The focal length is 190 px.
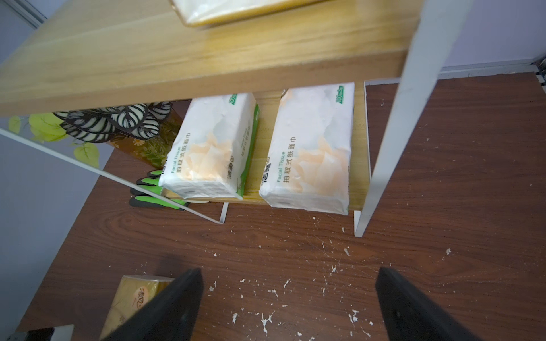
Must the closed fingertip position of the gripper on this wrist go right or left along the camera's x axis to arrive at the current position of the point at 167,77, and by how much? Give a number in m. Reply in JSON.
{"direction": "left", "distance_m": 0.061}

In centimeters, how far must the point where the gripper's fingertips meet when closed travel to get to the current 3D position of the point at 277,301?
29.8

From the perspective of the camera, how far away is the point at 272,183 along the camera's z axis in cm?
19.5

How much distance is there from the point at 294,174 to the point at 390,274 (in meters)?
0.12

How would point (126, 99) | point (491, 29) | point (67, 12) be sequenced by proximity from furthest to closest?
point (491, 29)
point (67, 12)
point (126, 99)

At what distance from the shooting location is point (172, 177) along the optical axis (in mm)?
227

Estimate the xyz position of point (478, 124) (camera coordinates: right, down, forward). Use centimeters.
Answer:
(40.1, -9.0, 38.7)

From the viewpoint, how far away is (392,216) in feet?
1.17

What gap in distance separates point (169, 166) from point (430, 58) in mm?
254

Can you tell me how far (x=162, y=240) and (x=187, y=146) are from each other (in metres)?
0.33

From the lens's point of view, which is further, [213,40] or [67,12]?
[67,12]

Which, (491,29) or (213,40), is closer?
(213,40)

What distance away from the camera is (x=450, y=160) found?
371mm

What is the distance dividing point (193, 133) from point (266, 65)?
0.637ft

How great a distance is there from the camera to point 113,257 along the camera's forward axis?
1.524 ft

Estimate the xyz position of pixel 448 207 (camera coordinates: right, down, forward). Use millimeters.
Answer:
(296, 61, 340)

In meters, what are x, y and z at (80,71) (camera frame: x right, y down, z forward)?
(-0.123, -0.057, 0.116)

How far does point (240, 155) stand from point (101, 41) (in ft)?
0.49

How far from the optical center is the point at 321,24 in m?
0.08

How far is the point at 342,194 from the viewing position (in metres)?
0.18

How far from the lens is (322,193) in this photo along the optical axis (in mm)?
175

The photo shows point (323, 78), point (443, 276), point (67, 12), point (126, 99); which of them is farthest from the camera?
point (443, 276)

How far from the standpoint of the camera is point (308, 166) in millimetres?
192

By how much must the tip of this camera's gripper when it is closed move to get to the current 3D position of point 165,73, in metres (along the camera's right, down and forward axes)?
(-0.064, -0.097, 0.002)

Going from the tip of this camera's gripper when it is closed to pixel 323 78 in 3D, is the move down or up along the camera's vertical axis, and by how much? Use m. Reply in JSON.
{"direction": "up", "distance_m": 0.088}

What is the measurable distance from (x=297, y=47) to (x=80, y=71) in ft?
0.44

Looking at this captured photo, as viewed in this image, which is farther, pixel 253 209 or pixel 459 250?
pixel 253 209
